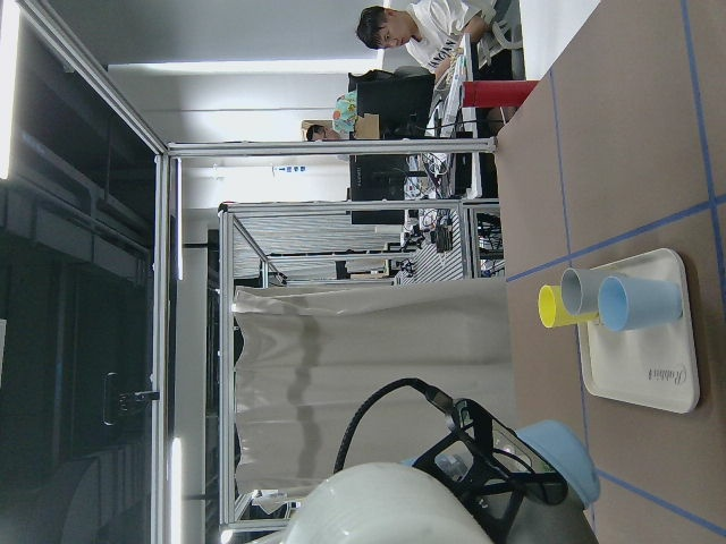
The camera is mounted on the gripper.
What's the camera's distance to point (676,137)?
0.695 m
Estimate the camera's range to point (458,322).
1.998 m
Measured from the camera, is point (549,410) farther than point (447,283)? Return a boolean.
False
